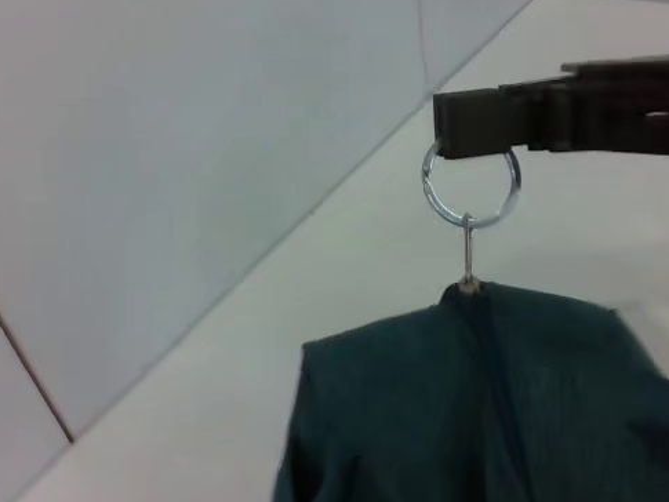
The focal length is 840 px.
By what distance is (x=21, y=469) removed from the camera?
447 millimetres

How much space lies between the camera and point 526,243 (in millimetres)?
544

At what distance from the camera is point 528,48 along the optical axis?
72.4 centimetres

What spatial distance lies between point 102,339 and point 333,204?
0.20 metres

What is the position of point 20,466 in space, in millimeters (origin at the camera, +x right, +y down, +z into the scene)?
(-167, 115, 445)

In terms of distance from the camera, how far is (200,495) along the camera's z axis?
1.422 feet

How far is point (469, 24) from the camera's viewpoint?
70.1 centimetres

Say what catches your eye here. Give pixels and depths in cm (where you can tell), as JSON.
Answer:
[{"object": "peak", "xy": [476, 344]}, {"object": "metal zipper ring", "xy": [471, 188]}, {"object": "pale wall", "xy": [88, 137], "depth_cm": 41.6}]

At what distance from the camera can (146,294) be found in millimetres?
486

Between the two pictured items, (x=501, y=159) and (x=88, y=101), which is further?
(x=501, y=159)

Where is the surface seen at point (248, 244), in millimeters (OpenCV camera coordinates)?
(-56, -4, 551)

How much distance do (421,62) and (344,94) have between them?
0.330 feet

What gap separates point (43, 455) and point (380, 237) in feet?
0.82

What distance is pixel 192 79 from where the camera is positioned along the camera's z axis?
46.1 cm

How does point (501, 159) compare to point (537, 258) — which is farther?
point (501, 159)

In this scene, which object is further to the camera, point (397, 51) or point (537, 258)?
point (397, 51)

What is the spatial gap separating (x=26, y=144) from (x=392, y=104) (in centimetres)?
32.0

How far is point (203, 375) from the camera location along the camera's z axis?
19.58 inches
